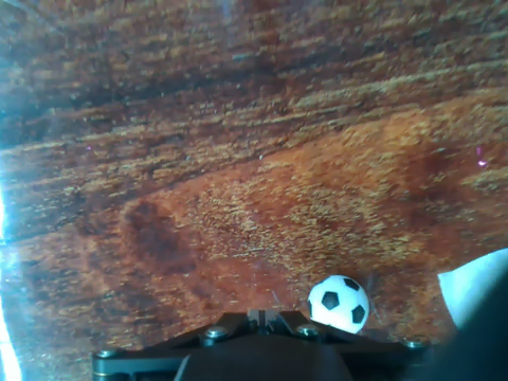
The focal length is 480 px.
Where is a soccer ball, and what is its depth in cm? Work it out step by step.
Pixel: (337, 300)
Opposite edges: (310, 292), (368, 311)
Span in the image = √((368 - 310)² + (311 - 292)²) = 61 px
Physical span ≈ 3.5 cm
Depth = focal length × physical span / span in the image = 480 × 3.5 / 61 = 27.5 cm
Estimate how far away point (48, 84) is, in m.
0.289
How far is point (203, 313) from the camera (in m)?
0.302
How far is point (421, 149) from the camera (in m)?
0.297
